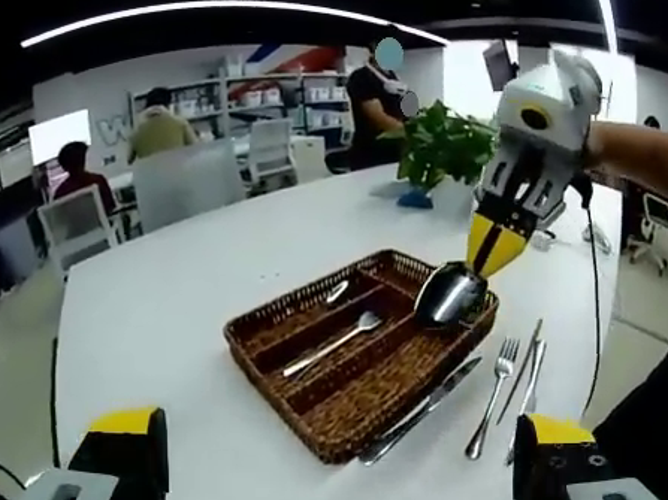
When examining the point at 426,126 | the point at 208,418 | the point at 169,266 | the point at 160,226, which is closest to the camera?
the point at 208,418

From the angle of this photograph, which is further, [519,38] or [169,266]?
[519,38]

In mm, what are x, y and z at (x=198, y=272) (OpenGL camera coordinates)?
(-318, -50, -689)

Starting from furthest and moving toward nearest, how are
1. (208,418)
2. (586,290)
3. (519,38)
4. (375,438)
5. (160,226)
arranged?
(519,38), (160,226), (586,290), (208,418), (375,438)

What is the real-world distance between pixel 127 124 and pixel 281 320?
5.414 m

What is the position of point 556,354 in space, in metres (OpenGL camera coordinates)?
(0.337, -0.155, -0.373)

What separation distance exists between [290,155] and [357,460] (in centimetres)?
298.5

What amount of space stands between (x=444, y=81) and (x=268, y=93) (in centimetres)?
344.1

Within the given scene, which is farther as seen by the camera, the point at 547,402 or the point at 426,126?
the point at 426,126

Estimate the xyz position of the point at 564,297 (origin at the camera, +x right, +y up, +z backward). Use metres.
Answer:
(0.447, -0.088, -0.491)

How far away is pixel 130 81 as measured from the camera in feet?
12.749

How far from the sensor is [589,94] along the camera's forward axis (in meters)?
0.153

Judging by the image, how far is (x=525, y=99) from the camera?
179mm

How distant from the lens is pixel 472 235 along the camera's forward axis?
24.3 cm

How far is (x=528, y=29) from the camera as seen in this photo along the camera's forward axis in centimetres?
367.5

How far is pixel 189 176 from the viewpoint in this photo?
1156 millimetres

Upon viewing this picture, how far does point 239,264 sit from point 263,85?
533.8 centimetres

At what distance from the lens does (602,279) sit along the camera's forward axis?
0.524m

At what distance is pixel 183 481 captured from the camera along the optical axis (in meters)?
0.250

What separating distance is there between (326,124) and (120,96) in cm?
384.0

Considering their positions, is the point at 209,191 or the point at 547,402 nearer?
the point at 547,402

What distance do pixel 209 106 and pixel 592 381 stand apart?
18.785 feet

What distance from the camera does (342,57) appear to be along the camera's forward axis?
5.649 metres
